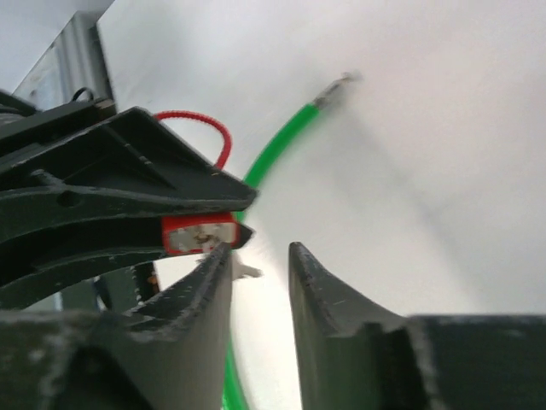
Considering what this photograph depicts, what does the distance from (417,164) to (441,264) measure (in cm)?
6.4

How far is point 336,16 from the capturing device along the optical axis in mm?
301

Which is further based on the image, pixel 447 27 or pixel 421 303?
pixel 447 27

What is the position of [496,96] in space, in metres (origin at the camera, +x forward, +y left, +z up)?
(0.222, -0.133, 0.065)

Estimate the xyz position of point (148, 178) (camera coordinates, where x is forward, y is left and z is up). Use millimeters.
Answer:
(169, 58, 12)

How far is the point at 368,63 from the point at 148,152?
0.18m

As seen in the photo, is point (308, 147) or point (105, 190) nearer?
point (105, 190)

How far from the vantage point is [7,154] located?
151 mm

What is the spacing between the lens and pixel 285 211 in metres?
0.28

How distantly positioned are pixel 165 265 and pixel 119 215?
19.4 cm

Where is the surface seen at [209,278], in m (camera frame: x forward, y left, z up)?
(0.102, 0.018, -0.020)

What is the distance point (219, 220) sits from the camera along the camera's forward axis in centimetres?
16.6

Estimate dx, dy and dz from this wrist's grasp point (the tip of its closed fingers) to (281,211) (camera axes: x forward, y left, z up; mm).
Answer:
(134, -12, 13)

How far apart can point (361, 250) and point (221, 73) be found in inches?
8.91

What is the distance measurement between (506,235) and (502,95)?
0.276ft

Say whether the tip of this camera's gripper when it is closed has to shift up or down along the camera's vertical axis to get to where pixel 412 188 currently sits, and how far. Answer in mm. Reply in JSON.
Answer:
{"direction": "up", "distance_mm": 29}

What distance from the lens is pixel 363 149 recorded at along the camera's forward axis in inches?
10.24

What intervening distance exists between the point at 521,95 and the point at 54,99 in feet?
1.95

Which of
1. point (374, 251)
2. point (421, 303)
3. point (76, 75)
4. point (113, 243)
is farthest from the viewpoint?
point (76, 75)

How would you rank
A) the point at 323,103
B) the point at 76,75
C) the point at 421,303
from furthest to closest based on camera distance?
1. the point at 76,75
2. the point at 323,103
3. the point at 421,303

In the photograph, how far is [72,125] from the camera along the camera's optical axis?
17.3 centimetres

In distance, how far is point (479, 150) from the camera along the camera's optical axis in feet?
0.72

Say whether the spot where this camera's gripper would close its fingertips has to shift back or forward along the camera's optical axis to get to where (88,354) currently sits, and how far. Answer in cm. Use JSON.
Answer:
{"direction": "back", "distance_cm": 11.4}

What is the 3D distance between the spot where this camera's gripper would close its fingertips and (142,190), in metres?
0.06

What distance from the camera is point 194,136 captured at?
0.36 meters

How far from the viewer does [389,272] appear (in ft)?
0.76

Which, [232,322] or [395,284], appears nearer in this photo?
[395,284]
